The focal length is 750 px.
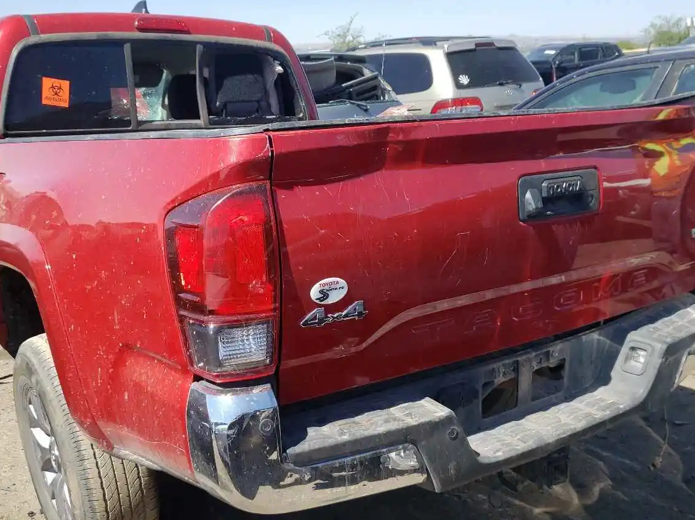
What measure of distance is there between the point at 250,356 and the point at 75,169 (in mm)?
898

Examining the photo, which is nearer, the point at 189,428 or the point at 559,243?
the point at 189,428

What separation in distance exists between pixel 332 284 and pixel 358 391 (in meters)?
0.39

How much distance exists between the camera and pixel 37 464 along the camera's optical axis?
9.45 feet

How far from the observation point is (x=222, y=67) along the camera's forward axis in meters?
4.13

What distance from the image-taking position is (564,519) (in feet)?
10.0

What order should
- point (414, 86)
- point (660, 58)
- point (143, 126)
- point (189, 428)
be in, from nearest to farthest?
point (189, 428)
point (143, 126)
point (660, 58)
point (414, 86)

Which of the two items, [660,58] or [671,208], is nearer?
[671,208]

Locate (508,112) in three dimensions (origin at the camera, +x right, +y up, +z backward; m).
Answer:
(0.52, 0.48, -2.54)

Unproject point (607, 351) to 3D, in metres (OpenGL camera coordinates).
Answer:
(0.92, -0.33, -2.74)

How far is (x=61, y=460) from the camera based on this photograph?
2527mm

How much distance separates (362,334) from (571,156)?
95 centimetres

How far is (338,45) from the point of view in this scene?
110 ft

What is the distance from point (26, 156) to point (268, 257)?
1270mm

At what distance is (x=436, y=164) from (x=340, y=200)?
13.9 inches

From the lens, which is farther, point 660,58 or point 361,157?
point 660,58

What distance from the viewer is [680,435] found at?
12.4 ft

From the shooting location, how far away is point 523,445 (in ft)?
7.49

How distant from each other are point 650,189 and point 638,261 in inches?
10.1

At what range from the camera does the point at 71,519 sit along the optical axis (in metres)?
2.59

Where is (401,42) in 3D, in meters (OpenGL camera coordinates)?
(0.71, 2.94, -10.42)

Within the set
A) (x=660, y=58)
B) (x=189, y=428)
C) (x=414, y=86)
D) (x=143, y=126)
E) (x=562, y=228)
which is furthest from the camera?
(x=414, y=86)

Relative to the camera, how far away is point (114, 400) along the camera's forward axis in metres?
2.16
